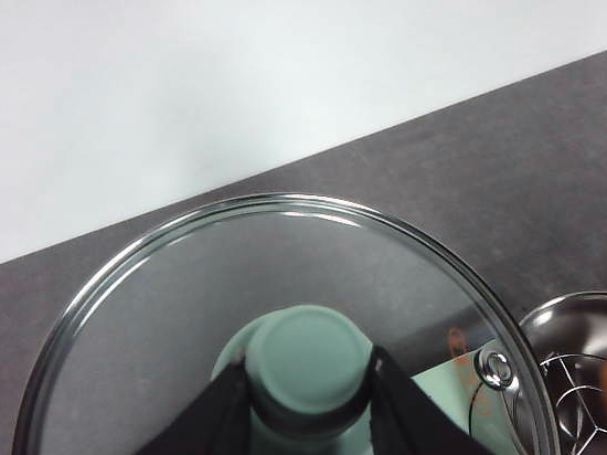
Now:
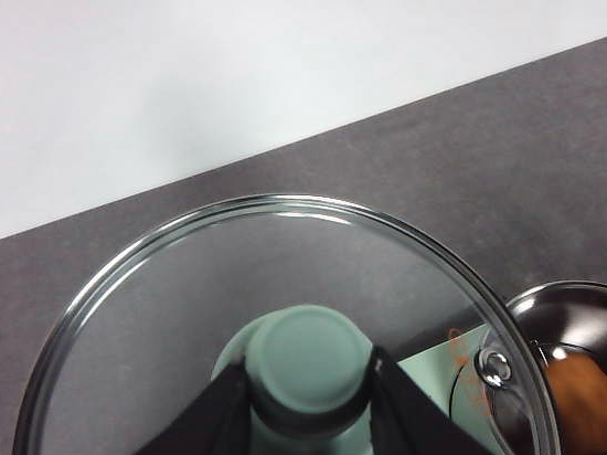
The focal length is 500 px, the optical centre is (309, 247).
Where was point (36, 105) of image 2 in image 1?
[59, 125]
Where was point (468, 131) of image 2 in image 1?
[484, 142]
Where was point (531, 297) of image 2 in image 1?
[551, 309]
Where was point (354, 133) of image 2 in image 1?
[369, 145]
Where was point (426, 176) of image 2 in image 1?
[442, 187]
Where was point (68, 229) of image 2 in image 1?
[90, 244]
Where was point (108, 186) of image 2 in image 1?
[128, 202]
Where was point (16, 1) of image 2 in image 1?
[38, 25]
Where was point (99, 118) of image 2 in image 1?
[119, 136]
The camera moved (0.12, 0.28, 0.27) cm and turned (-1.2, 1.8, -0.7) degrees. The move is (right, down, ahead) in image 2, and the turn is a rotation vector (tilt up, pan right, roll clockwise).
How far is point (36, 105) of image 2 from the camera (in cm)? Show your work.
Same point in image 1: (59, 125)
Lens distortion: small
With the camera's turn undone = (59, 125) rotated by (1.2, -1.8, 0.7) degrees = (39, 109)
Disparity in y = 109 - 105 = 4 px, too small to triangulate
Depth ~ 45.8 cm
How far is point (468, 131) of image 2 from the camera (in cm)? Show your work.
Same point in image 1: (484, 142)
Lens distortion: small
With the camera's turn undone = (484, 142) rotated by (1.2, -1.8, 0.7) degrees = (469, 134)
Disparity in y = 134 - 131 = 3 px, too small to triangulate
Depth ~ 62.2 cm
